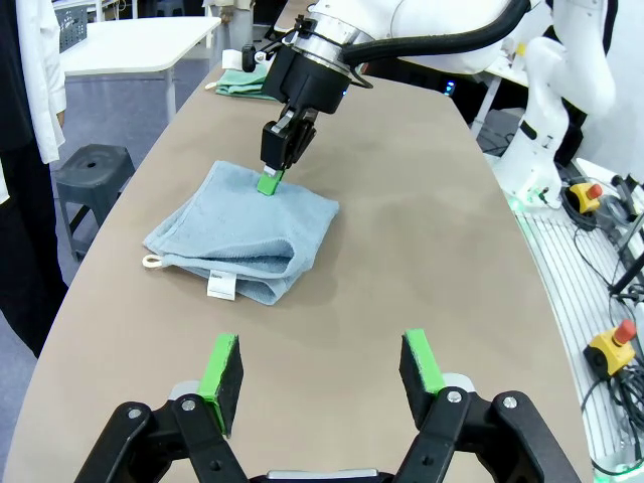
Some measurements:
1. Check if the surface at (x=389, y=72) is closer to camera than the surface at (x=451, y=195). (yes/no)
no
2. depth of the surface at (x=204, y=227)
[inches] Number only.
16.4
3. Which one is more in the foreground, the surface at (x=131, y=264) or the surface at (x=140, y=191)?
surface at (x=131, y=264)
